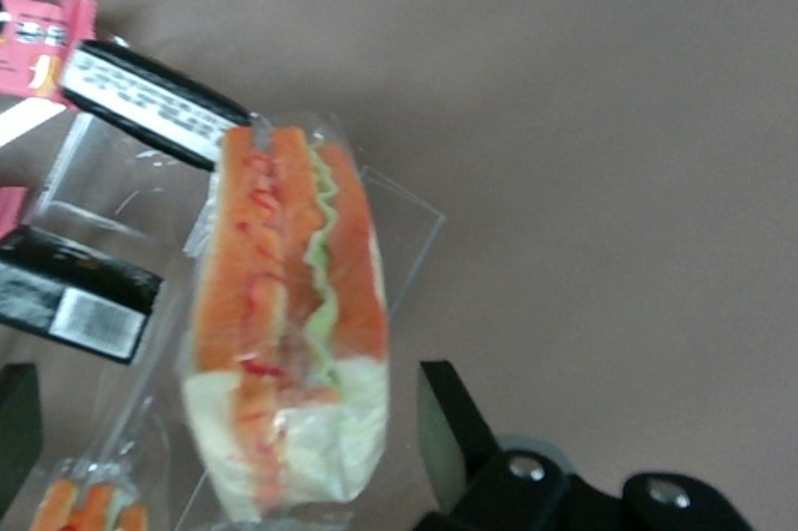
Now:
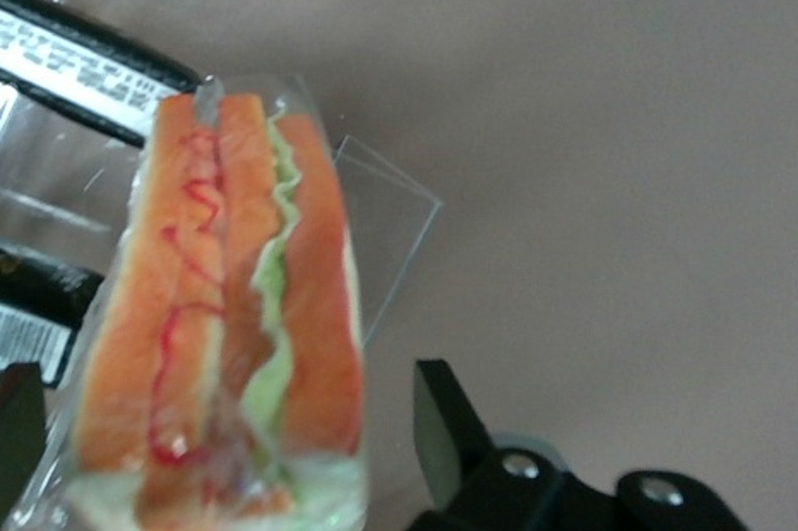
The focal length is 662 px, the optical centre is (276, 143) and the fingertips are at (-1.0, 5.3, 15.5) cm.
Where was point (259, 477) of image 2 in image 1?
[316, 382]
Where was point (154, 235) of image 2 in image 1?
[232, 227]
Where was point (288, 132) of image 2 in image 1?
[326, 156]
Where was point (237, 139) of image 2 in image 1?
[287, 161]
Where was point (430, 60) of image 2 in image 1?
[440, 98]
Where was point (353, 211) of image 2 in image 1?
[375, 217]
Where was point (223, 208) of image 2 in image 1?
[279, 209]
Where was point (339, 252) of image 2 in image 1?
[367, 242]
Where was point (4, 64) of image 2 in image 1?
[101, 100]
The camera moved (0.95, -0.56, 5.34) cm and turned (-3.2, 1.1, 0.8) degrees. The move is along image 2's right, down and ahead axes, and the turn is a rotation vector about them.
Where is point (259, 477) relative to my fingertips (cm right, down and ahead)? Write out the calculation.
Match in image 1: (316, 382)
Lens distortion: small
Corrected for the turn = (316, 382) rotated by (3.2, -1.1, -0.8) degrees = (306, 340)
Shift in y = 340 - 477 = -137 px
Pixels from centre = 340 - 143 = 197 px
Depth = (focal length * move down - pixels from centre * move ahead) / shift = (662 * (-0.56) - 197 * 5.34) / (-137) = (-370.72 - 1051.98) / (-137) = -1422.7 / (-137) = 10.4 cm
Right of the camera = (x - centre x) * depth / focal length = (259 - 276) * 10.4 / 662 = -0.3 cm
Down from the camera = (y - centre y) * depth / focal length = (477 - 143) * 10.4 / 662 = 5.2 cm
Offset = (right, down, depth) - fingertips = (-0.3, 5.2, 10.4) - (-1.0, 5.3, 15.5) = (0.7, -0.1, -5.1) cm
Between the fingers? no
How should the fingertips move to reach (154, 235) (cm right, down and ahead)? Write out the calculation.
Match in image 1: (232, 227)
Lens distortion: small
Corrected for the turn = (232, 227) rotated by (3.2, -1.1, -0.8) degrees = (220, 190)
Shift in x = 220 - 154 = 66 px
Pixels from centre = 220 - 276 = -56 px
Depth = (focal length * move right - pixels from centre * move ahead) / shift = (662 * 0.95 - (-56) * 5.34) / 66 = (628.9 - (-299.04)) / 66 = 927.94 / 66 = 14.1 cm
Right of the camera = (x - centre x) * depth / focal length = (154 - 276) * 14.1 / 662 = -2.6 cm
Down from the camera = (y - centre y) * depth / focal length = (235 - 143) * 14.1 / 662 = 2.0 cm
Offset = (right, down, depth) - fingertips = (-2.6, 2.0, 14.1) - (-1.0, 5.3, 15.5) = (-1.6, -3.3, -1.4) cm
Between the fingers? no
